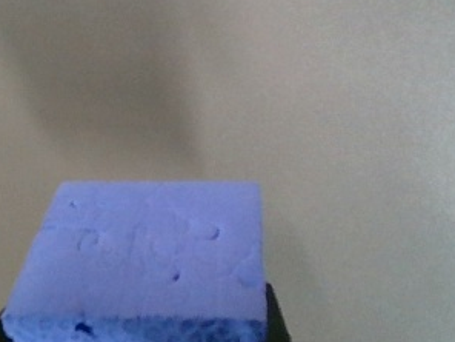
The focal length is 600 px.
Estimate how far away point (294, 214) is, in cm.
26.9
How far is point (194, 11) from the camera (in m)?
0.253
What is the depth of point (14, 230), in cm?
30.1
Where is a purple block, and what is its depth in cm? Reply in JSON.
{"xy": [134, 321], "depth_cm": 12.4}
